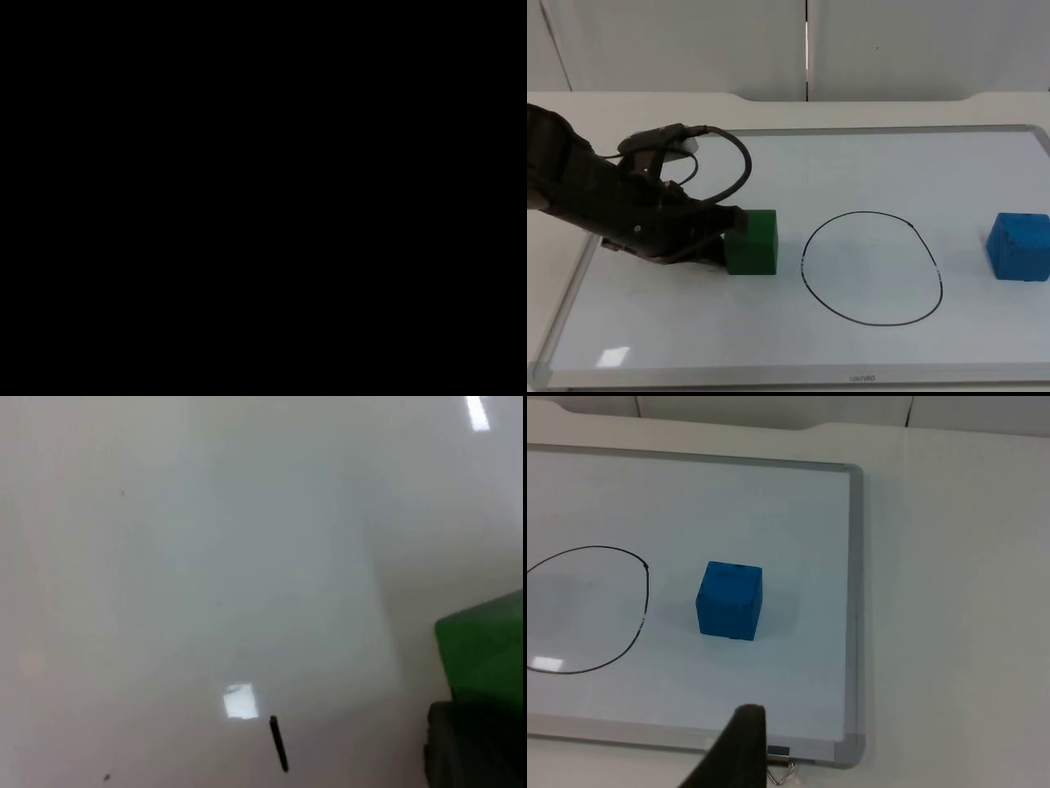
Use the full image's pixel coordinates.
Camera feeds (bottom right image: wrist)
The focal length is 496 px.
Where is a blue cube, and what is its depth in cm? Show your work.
Location: (730, 601)
Edges: (724, 637), (733, 563)
Apparent size = sqrt((733 - 724)**2 + (637 - 563)**2) = 75 px
Physical size ~ 6.7 cm
Distance = focal length * physical size / apparent size = 496 * 6.7 / 75 = 44.3 cm
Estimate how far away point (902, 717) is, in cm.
40.9
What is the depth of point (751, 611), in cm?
42.3
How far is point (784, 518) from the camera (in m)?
0.56
